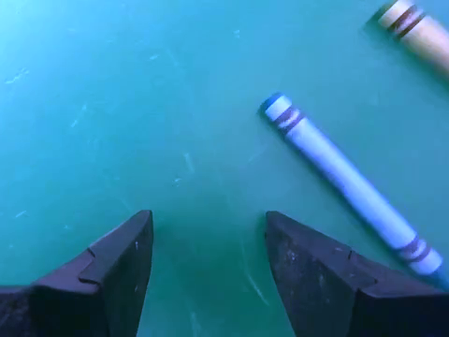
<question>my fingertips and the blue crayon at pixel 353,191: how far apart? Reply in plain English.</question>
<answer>About 5.2 centimeters.</answer>
